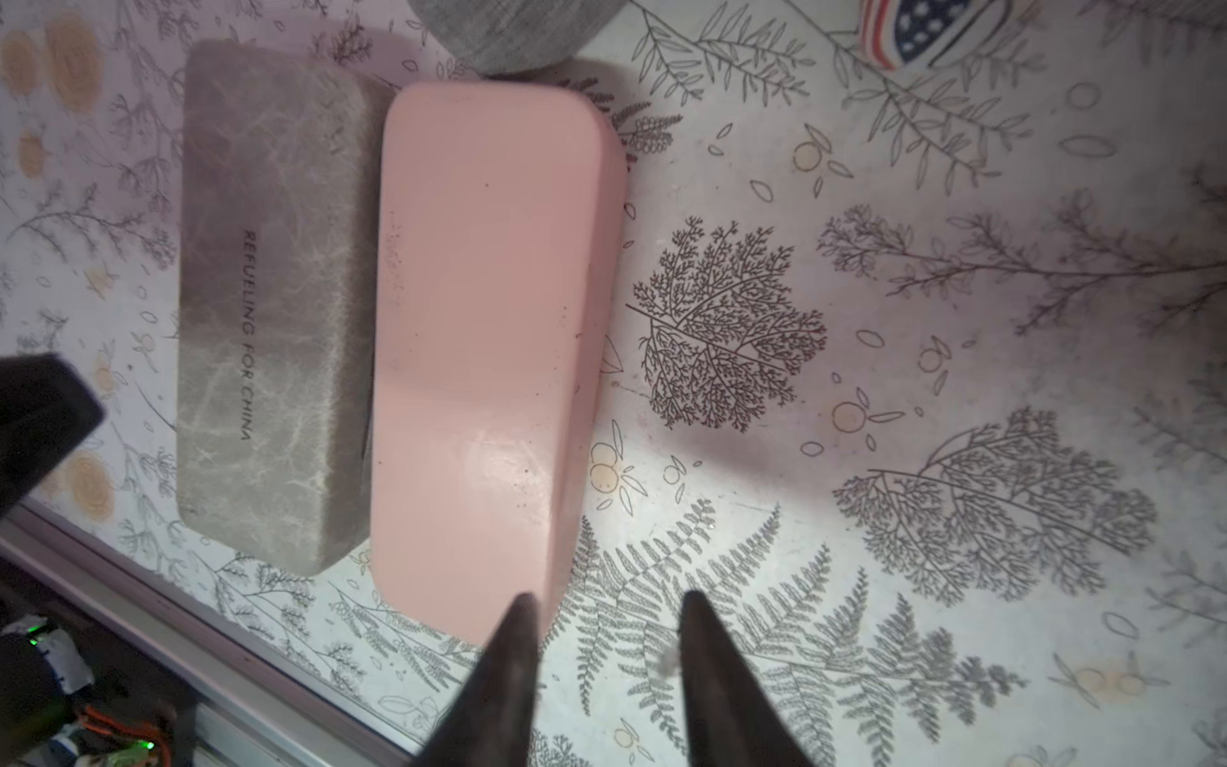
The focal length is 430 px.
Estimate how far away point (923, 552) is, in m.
0.136
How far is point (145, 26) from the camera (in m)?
0.181
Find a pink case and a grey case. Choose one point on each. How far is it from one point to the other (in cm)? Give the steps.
Pink case: pixel (505, 161), depth ≈ 12.0 cm
Grey case: pixel (283, 121), depth ≈ 13.5 cm
Difference in the image plane ≈ 7.6 cm
Depth difference = 13.5 − 12.0 = 1.5 cm
Distance = √(difference in the image plane² + depth difference²) = √(7.6² + 1.5²) = 7.7 cm
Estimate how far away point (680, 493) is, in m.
0.152
